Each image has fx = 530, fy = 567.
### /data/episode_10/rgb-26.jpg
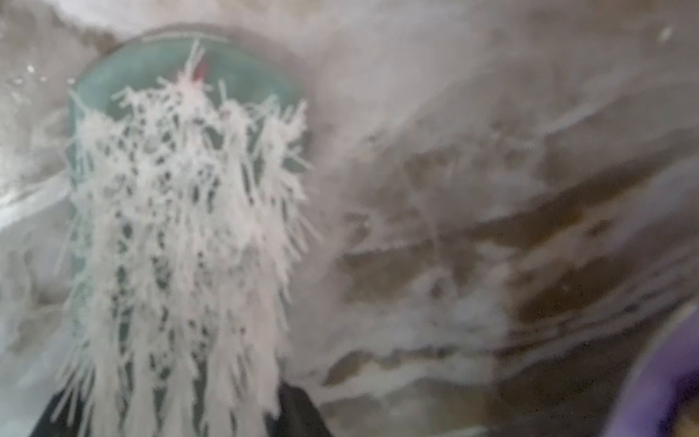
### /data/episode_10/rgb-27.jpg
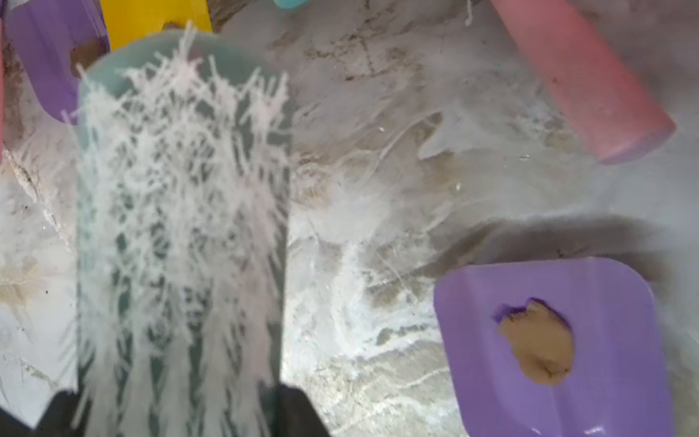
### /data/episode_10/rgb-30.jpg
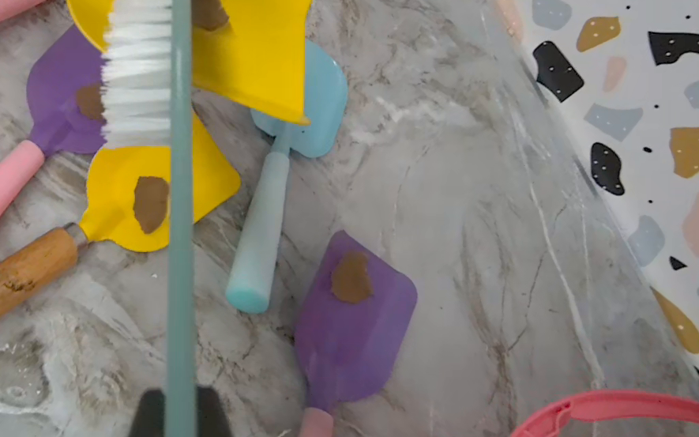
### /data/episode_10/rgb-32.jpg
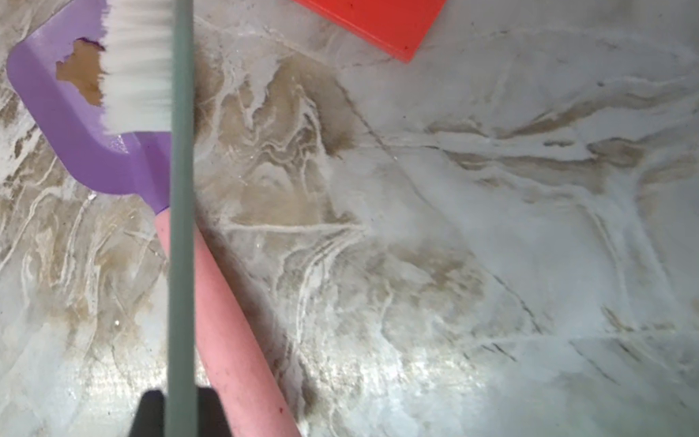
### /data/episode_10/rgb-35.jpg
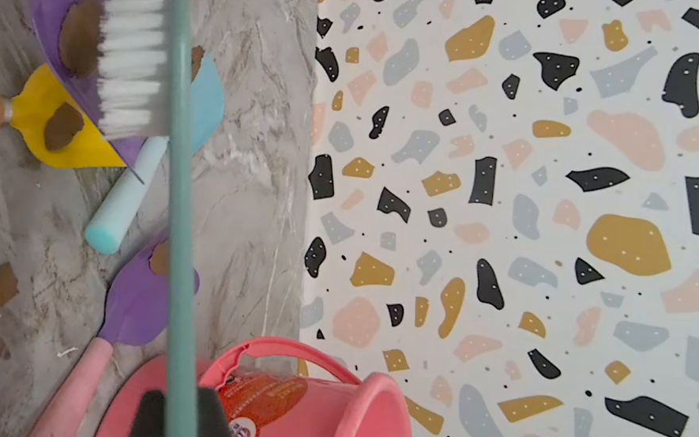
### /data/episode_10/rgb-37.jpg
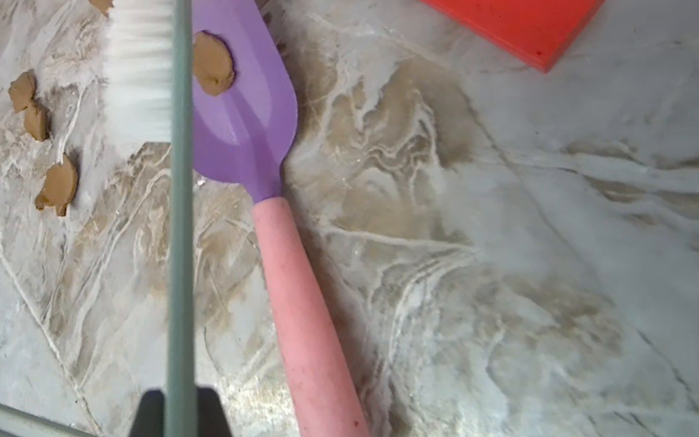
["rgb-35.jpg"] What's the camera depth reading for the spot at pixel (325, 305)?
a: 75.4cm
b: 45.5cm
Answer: a: 75.4cm
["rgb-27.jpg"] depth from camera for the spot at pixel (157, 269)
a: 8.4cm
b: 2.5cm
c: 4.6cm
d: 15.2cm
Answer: a: 8.4cm
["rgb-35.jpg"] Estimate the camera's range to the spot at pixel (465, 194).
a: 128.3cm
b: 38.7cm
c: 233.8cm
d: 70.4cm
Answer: d: 70.4cm
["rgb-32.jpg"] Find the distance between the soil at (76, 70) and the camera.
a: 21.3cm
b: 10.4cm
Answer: a: 21.3cm
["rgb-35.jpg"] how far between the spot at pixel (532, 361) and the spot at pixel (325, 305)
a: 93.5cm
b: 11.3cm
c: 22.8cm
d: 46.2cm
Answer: c: 22.8cm
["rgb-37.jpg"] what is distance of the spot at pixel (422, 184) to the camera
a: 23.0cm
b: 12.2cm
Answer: a: 23.0cm
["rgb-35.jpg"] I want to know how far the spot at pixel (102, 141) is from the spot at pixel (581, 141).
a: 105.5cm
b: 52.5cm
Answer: b: 52.5cm
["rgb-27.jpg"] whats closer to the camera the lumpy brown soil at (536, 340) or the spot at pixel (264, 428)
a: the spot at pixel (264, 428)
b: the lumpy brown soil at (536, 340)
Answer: a: the spot at pixel (264, 428)
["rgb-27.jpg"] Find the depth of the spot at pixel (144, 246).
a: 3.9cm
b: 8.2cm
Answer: b: 8.2cm
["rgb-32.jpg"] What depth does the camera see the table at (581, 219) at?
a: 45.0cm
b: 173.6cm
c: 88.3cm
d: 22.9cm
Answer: d: 22.9cm
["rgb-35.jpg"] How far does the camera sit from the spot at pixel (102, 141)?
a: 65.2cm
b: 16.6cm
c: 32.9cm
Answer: c: 32.9cm
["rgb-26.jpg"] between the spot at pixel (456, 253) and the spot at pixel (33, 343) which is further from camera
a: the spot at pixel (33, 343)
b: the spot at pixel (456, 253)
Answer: b: the spot at pixel (456, 253)
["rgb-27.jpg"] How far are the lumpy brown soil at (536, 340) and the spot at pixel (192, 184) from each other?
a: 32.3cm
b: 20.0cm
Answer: b: 20.0cm
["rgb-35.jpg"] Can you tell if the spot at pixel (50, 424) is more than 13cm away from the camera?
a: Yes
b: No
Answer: a: Yes
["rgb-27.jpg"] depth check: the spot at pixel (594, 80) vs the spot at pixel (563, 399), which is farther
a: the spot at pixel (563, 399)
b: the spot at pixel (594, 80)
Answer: a: the spot at pixel (563, 399)
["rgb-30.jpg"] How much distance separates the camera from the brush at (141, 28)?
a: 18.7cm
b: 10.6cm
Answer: b: 10.6cm
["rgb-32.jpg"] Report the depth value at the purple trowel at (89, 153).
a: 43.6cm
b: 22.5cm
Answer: b: 22.5cm
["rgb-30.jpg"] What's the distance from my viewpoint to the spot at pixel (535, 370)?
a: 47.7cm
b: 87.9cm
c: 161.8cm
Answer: a: 47.7cm
